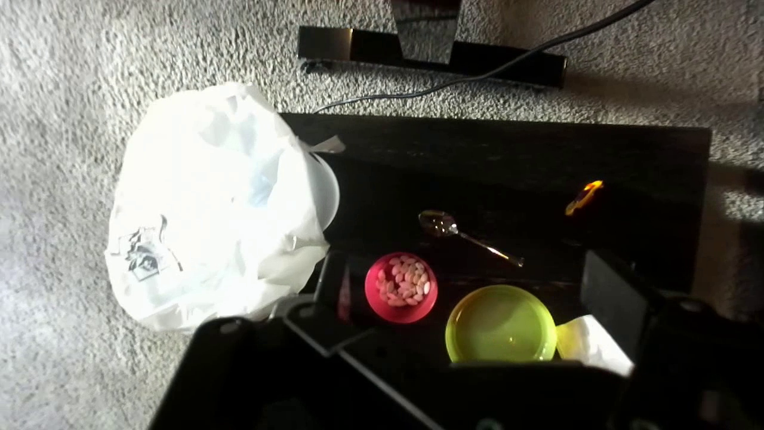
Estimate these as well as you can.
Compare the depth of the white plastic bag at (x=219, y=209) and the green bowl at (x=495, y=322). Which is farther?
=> green bowl
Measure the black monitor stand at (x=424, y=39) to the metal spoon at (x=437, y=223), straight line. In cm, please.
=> 33.8
